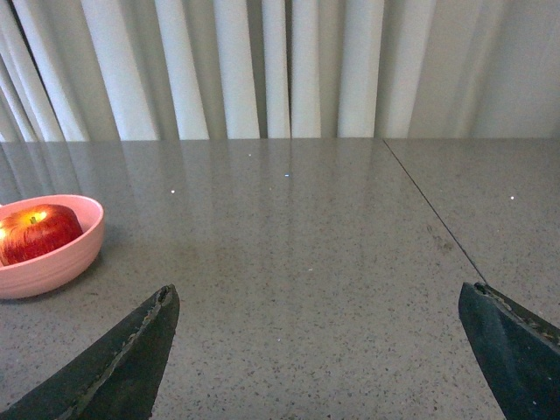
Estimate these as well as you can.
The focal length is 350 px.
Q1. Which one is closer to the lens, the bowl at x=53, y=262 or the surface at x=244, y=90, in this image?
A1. bowl at x=53, y=262

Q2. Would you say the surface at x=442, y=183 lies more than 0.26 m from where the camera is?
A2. yes

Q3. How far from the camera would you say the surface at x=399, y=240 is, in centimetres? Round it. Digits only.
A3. 40

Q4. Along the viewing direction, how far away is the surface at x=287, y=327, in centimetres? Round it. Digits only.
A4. 29

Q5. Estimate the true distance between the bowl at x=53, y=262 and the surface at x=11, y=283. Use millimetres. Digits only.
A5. 35

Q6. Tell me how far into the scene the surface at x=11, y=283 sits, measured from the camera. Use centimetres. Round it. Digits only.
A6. 29

